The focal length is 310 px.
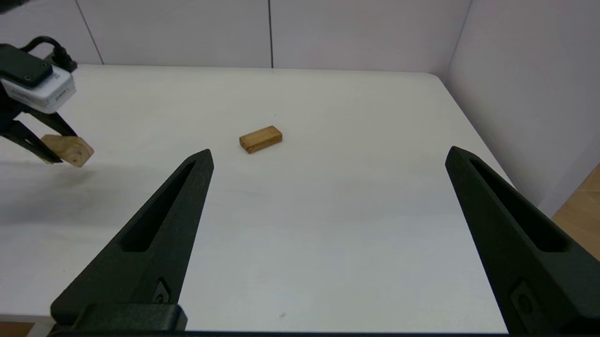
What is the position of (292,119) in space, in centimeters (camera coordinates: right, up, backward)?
(3.4, 11.0, -55.9)

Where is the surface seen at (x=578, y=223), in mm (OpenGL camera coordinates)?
(524, -77, -490)

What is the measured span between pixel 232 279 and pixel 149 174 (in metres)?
0.218

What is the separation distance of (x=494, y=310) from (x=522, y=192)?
254 millimetres

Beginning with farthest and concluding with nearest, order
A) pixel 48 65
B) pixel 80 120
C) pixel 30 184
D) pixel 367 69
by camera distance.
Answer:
pixel 367 69 > pixel 80 120 > pixel 30 184 > pixel 48 65

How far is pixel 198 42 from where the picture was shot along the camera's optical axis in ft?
2.178

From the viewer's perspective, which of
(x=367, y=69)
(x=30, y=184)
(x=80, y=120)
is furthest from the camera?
(x=367, y=69)

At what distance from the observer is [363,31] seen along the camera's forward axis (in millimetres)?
633

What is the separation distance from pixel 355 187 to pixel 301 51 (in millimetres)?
382

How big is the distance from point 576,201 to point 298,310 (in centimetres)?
57.2

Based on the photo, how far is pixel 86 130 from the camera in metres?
0.533

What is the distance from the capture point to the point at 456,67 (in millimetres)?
642

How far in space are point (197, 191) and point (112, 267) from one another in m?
0.041

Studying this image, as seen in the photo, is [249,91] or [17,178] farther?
[249,91]

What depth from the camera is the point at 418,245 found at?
14.44 inches

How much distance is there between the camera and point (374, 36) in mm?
638

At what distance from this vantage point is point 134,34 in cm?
65.8

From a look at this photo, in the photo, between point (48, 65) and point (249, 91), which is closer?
point (48, 65)

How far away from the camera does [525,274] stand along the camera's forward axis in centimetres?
7.7

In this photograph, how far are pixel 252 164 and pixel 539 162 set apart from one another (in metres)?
0.434

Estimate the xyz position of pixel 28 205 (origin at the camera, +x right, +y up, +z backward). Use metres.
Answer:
(-0.349, -0.038, -0.407)

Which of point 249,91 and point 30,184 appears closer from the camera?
point 30,184

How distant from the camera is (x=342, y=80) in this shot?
26.50 inches
